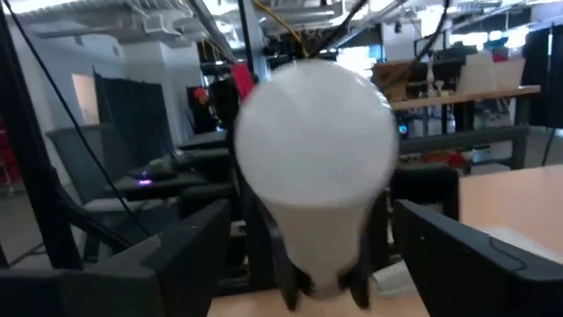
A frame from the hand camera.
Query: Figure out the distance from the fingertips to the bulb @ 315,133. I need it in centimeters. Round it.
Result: ~3 centimeters
